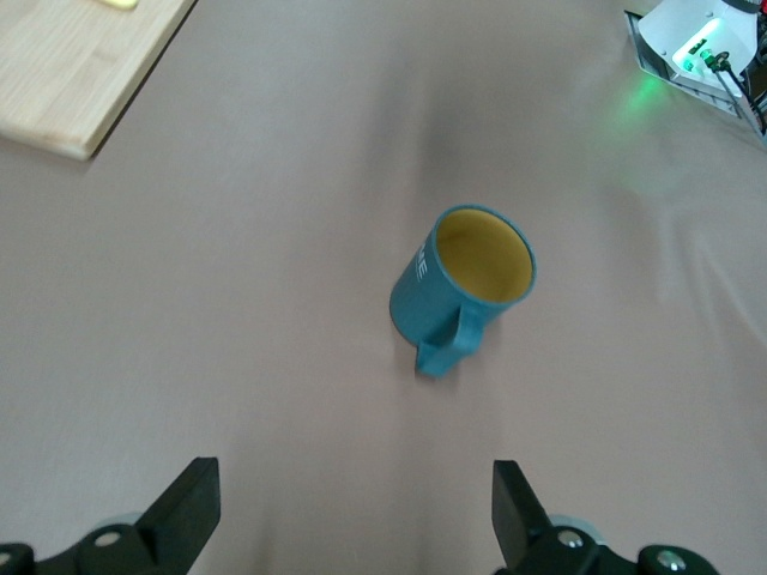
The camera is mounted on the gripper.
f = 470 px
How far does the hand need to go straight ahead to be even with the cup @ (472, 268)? about 0.204m
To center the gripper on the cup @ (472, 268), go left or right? right
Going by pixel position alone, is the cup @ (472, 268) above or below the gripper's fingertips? above
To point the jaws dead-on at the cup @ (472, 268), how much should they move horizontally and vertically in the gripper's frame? right: 0.076m and up: 0.063m
